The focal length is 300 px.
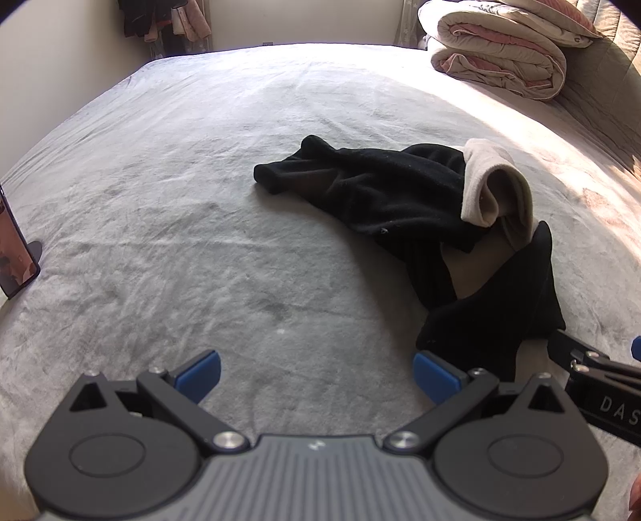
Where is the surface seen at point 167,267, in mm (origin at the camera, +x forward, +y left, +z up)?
(268, 144, 15)

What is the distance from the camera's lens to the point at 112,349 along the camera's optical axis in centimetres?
21.4

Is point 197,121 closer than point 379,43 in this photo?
Yes

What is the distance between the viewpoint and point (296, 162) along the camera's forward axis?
0.33 m

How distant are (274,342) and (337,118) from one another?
41.4 centimetres

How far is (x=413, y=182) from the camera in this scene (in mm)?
236

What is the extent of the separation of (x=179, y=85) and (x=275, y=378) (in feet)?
3.20

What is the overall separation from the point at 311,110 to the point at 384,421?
0.52 meters

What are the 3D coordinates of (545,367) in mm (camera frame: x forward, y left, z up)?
(189, -192, -70)

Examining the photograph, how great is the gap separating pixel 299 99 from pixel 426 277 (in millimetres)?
498

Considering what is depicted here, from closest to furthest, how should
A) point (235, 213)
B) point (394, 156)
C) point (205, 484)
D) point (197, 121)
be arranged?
1. point (205, 484)
2. point (394, 156)
3. point (235, 213)
4. point (197, 121)

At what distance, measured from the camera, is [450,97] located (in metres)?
0.57

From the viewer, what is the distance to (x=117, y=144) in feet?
1.56

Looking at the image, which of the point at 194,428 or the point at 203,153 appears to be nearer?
the point at 194,428

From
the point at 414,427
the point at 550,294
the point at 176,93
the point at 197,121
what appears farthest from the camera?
the point at 176,93

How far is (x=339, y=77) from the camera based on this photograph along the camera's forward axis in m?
0.65

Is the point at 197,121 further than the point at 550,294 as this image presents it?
Yes

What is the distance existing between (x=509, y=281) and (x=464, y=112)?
1.690 ft

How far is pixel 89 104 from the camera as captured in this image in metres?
0.85

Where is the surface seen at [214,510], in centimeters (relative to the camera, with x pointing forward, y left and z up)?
(4.0, 1.8, -4.0)

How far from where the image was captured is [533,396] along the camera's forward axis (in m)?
0.07

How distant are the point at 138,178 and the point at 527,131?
762 mm

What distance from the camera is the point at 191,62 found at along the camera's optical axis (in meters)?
1.01
